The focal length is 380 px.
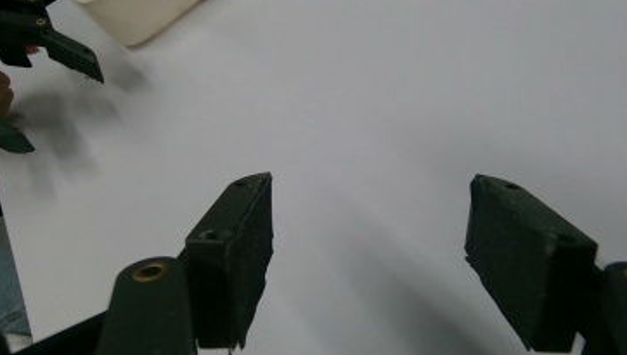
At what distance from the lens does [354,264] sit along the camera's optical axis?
0.495 ft

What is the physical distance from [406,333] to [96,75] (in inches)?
10.41

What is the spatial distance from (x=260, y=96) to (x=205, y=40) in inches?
4.12

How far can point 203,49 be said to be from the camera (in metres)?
0.297

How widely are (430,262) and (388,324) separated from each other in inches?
1.08

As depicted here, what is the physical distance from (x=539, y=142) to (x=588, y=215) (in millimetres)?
36

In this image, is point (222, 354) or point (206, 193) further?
point (206, 193)

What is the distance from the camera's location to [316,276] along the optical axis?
0.154 m

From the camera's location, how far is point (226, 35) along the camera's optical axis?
0.975ft

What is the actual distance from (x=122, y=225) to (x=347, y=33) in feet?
0.584

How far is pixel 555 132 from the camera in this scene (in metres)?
0.151

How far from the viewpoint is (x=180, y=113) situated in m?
0.257

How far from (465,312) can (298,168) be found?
3.98 inches

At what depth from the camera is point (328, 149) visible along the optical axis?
191mm

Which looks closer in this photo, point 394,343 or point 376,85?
point 394,343

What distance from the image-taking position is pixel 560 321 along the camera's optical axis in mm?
68

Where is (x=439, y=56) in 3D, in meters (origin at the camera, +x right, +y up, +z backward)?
(0.069, 0.066, -0.201)

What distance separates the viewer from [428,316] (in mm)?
130

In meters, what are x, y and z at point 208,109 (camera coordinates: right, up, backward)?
(-0.068, 0.044, -0.248)

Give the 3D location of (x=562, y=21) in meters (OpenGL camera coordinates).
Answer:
(0.128, 0.080, -0.185)

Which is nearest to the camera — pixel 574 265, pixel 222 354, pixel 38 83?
pixel 574 265

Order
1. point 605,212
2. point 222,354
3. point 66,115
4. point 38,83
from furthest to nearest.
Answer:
point 38,83 > point 66,115 > point 222,354 > point 605,212
